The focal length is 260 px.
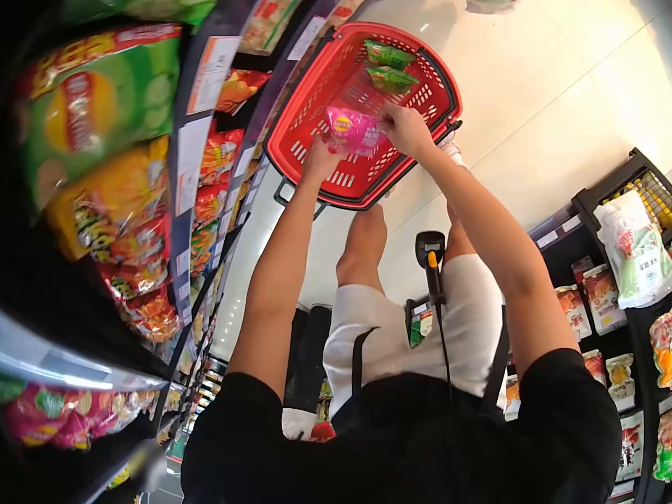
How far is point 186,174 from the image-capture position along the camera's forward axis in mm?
304

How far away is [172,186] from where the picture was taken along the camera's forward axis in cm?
29.8

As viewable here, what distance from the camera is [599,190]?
65.5 centimetres

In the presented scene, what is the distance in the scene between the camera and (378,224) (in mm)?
798

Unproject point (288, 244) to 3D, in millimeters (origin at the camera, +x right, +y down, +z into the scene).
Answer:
(-74, -11, 399)

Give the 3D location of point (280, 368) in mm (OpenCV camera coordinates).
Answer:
(-71, 140, 287)

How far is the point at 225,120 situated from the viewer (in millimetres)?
498

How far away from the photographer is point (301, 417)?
4.011 ft

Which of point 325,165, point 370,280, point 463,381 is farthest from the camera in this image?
point 370,280

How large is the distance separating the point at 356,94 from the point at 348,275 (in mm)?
584

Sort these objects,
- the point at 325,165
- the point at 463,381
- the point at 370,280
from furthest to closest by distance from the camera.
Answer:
the point at 370,280, the point at 325,165, the point at 463,381

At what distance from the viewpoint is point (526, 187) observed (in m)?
0.808

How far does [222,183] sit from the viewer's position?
1.941 ft

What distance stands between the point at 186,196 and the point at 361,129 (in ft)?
1.098

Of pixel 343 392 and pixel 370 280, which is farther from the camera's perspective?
pixel 370 280

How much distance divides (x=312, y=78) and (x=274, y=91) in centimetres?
8.8

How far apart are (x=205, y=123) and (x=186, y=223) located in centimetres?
20.8

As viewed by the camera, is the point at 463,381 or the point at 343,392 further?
the point at 343,392

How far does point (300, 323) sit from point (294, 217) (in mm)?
1425

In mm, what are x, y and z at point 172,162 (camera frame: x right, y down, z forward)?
(-208, -111, 262)

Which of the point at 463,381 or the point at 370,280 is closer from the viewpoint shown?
the point at 463,381

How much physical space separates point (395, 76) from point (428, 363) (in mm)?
654

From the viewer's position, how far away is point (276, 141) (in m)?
0.603
